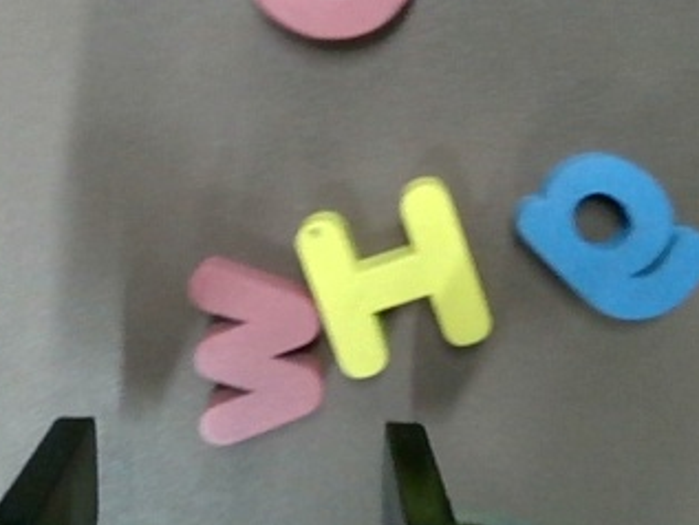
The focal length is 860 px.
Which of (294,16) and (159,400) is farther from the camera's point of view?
(159,400)

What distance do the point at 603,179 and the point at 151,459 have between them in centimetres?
10.6

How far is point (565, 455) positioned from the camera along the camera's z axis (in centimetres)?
17.9

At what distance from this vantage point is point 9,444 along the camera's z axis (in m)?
0.18

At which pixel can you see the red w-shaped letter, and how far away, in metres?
(252, 351), 0.166 metres

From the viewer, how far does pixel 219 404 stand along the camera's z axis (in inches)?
6.68

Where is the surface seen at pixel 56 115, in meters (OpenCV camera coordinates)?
(-0.057, -0.028, 0.160)

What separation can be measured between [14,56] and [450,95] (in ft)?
0.28

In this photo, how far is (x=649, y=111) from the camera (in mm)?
160

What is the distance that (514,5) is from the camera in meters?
0.15

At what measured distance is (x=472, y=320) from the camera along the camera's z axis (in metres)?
0.16

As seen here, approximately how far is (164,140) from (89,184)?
0.02 meters

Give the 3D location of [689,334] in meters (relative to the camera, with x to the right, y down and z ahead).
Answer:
(0.065, 0.013, 0.172)

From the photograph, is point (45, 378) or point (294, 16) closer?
point (294, 16)

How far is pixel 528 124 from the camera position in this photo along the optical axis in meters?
0.16

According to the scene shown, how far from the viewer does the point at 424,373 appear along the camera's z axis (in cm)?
17.5

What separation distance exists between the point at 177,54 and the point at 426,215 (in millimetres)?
56
